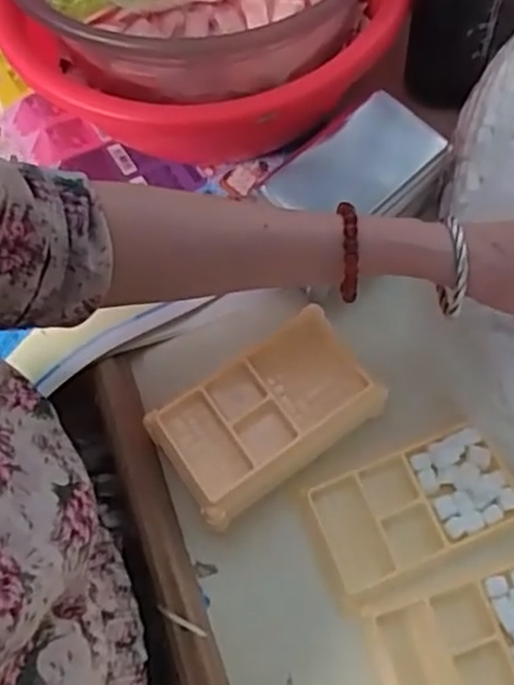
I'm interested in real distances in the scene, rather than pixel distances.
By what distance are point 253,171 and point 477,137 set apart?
19.1cm

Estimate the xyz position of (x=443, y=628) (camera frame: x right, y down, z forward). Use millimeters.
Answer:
(112, 169, 458)

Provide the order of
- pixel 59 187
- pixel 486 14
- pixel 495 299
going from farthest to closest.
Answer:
pixel 486 14
pixel 495 299
pixel 59 187

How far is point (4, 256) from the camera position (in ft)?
1.170

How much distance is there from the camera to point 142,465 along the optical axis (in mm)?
505

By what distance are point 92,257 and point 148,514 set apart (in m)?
0.184

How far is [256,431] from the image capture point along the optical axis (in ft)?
1.601

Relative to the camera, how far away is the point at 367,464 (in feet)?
1.632

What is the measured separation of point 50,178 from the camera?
0.388 meters

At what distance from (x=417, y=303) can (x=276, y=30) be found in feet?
0.729

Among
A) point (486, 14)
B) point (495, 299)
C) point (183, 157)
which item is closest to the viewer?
point (495, 299)

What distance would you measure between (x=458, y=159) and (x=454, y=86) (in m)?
0.110

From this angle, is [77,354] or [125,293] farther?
[77,354]

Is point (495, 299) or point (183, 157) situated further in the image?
point (183, 157)

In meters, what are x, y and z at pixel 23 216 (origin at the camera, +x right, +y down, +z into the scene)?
(-0.115, -0.064, 0.361)

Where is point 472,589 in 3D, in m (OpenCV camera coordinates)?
(0.131, 0.148, 0.461)

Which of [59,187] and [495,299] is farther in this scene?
[495,299]

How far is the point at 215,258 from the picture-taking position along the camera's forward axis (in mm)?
420

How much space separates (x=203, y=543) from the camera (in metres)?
0.494

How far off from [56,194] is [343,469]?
10.09 inches

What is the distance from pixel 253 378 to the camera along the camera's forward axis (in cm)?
48.2

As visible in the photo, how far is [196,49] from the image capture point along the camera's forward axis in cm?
46.6

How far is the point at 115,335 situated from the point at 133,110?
15.9 centimetres
